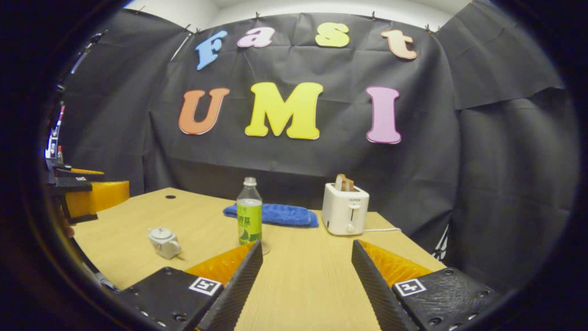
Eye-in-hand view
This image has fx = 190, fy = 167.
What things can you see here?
I can see a bottle with a green label, a white toaster with bread in it, a blue cloth, a small white teapot, a wooden table, colourful letters on a black backdrop and the gripper's fingers.
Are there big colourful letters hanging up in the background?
Yes, there are.
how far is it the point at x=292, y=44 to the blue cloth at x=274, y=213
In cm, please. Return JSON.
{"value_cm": 100.3}
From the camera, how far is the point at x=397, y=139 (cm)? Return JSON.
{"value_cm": 69.7}
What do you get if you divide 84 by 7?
Dividing 84 by 7 gives 12.
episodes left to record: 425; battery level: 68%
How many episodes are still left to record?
425 episodes
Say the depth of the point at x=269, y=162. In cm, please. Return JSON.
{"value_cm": 81.2}
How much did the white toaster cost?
I can't tell the toaster's price from a photo.
